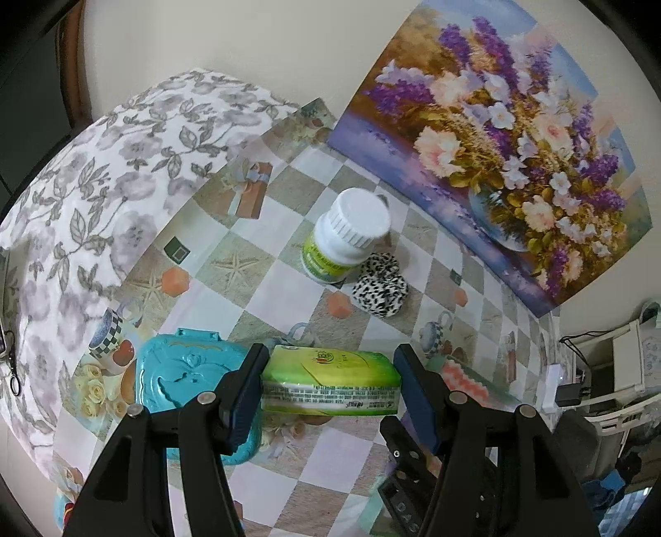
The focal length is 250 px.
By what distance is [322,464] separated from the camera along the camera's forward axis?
0.684 ft

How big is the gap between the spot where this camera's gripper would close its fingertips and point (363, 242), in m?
0.100

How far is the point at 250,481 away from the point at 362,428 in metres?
0.129

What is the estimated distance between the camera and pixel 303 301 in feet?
0.868

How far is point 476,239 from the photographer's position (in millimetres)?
391

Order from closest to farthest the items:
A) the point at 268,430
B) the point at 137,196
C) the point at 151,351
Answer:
the point at 151,351 → the point at 268,430 → the point at 137,196

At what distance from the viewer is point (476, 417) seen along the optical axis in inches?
2.42

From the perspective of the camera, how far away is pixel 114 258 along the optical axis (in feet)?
0.651

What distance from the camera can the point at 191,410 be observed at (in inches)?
2.53

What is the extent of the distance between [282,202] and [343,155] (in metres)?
0.153

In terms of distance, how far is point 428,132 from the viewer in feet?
0.985

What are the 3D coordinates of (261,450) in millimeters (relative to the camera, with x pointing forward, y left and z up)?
(195, 64, -157)

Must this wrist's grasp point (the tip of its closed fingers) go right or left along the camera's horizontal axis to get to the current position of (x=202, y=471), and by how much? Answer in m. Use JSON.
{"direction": "left", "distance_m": 0.030}

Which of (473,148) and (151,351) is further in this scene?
(473,148)

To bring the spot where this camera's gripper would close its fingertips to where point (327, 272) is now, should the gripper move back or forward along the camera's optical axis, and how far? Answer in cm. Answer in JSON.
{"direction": "forward", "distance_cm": 11.6}

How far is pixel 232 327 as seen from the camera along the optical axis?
0.749ft

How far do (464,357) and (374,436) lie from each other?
0.176 m

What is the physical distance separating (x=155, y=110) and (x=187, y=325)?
373 millimetres

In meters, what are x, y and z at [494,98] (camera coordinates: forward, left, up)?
(0.222, -0.228, 0.256)

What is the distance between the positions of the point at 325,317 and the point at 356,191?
13.2 cm

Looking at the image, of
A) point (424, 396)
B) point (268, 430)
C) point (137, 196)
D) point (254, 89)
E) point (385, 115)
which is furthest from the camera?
point (254, 89)

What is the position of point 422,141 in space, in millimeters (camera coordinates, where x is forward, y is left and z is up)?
(313, -136, 210)

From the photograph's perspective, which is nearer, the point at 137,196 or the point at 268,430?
the point at 268,430

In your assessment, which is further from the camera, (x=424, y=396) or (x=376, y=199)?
(x=376, y=199)

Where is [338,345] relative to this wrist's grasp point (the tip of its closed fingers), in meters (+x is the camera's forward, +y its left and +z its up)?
(0.131, -0.010, -0.030)

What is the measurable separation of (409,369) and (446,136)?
0.347 meters

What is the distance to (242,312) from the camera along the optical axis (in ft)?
0.777
